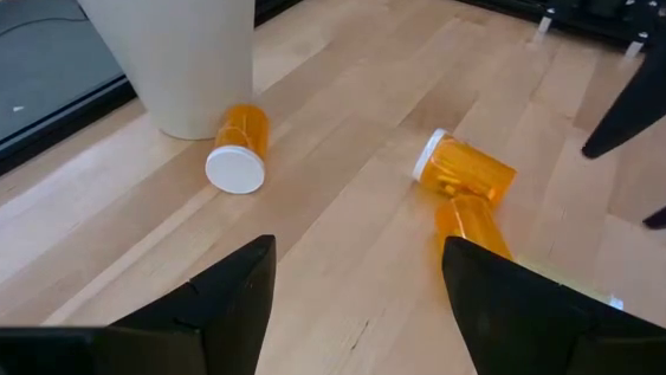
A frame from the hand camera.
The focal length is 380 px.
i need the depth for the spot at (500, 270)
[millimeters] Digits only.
83
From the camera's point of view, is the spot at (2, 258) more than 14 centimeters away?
Yep
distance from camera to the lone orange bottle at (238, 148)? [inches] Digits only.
11
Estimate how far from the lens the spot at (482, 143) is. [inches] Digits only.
14
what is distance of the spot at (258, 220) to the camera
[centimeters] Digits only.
29
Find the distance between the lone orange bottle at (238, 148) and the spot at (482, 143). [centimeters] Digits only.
23
